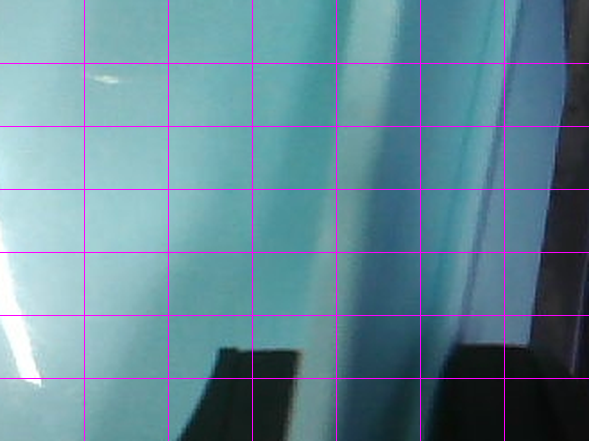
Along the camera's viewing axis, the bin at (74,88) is 9.0 inches out.
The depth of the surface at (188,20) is 9.1 inches.
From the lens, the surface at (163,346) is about 8.8 inches away.
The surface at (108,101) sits 9.1 inches from the camera.
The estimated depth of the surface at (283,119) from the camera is 8.8 inches.
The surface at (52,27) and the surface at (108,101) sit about 0.9 inches from each other.
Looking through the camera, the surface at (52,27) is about 8.9 inches away.
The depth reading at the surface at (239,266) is 8.7 inches.
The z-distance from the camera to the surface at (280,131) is 8.8 inches.
